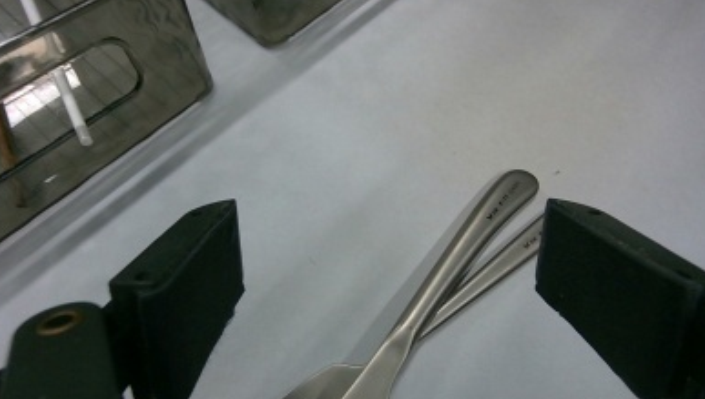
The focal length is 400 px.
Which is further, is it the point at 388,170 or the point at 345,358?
the point at 388,170

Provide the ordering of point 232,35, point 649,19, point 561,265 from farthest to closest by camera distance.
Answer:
point 649,19 → point 232,35 → point 561,265

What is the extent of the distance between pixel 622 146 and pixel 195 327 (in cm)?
23.6

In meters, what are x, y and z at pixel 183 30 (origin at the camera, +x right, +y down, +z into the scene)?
(-0.074, -0.075, 0.173)

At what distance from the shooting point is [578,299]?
7.9 centimetres

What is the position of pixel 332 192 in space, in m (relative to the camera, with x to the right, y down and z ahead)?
(-0.010, -0.004, 0.197)

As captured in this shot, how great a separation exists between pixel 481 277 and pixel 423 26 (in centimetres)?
15.8

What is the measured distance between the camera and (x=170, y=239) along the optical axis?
0.259 ft

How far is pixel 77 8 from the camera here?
0.438 ft

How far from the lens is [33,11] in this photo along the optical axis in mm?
197

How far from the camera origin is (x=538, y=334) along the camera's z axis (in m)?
0.175

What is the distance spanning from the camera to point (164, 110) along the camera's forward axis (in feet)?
0.640

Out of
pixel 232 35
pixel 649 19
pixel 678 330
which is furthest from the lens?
pixel 649 19

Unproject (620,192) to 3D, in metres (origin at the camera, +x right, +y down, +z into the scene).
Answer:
(0.142, -0.004, 0.206)

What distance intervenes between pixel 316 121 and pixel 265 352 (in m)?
0.117

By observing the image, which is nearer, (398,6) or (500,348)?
(500,348)

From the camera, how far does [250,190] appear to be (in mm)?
195

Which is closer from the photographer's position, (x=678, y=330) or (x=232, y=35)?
(x=678, y=330)

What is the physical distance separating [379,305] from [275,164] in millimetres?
86

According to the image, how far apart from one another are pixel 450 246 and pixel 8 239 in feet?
0.659

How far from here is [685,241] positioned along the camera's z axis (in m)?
0.197

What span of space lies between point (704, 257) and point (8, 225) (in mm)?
324

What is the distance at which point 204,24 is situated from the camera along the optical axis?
0.769 ft
